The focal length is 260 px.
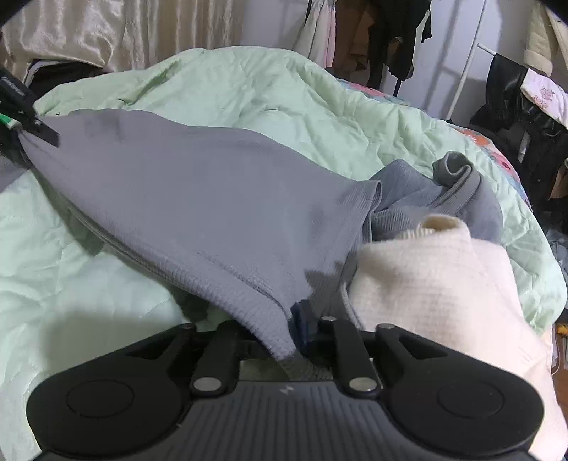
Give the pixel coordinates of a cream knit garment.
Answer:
[433, 277]

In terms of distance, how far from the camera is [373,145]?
437 millimetres

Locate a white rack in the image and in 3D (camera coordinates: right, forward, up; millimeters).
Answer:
(469, 60), at (894, 818, 911)

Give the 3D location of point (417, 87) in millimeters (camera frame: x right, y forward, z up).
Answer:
(725, 1145, 881)

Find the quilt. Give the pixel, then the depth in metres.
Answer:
(249, 89), 0.506 metres

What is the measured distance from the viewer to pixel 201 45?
3.965 feet

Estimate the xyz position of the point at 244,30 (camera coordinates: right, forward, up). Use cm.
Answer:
(-27.4, 133.4, 145.9)

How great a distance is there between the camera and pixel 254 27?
1307 millimetres

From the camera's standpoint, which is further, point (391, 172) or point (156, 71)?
point (156, 71)

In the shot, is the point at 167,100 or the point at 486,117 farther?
the point at 486,117

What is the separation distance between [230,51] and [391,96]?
2.015 feet

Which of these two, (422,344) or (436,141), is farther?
(436,141)

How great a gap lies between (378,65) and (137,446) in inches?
51.70

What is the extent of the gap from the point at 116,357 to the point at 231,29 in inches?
74.74

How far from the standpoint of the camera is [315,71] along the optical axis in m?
0.476

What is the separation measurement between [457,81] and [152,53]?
1.597 meters

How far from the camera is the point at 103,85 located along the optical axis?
528 mm

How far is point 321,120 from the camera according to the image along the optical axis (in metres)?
0.431

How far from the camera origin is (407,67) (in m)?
0.877

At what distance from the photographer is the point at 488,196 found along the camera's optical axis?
241mm
